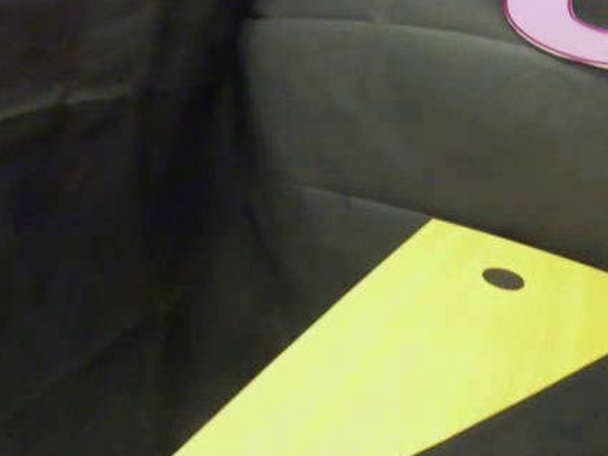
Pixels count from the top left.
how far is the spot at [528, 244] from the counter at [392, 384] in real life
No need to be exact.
45cm
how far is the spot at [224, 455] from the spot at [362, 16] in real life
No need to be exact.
72cm
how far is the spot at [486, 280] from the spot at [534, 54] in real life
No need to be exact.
41cm
